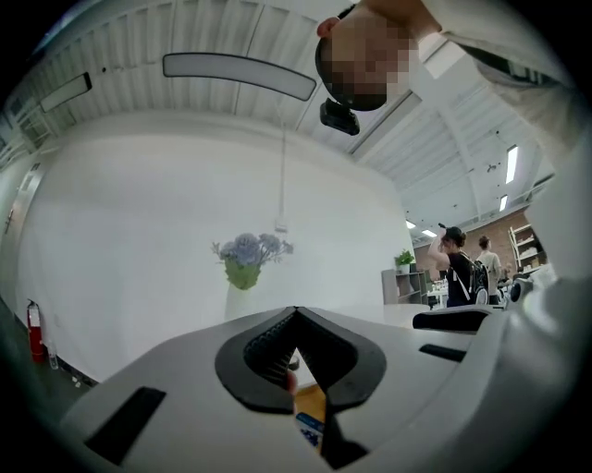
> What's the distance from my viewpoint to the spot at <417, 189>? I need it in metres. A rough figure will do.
2.32
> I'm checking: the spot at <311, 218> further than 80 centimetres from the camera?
yes
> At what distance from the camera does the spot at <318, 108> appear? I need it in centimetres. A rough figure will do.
116
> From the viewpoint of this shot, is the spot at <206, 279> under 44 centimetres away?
no
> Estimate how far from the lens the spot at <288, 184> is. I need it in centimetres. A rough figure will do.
110
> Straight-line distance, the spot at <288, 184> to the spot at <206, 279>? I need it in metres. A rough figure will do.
0.90
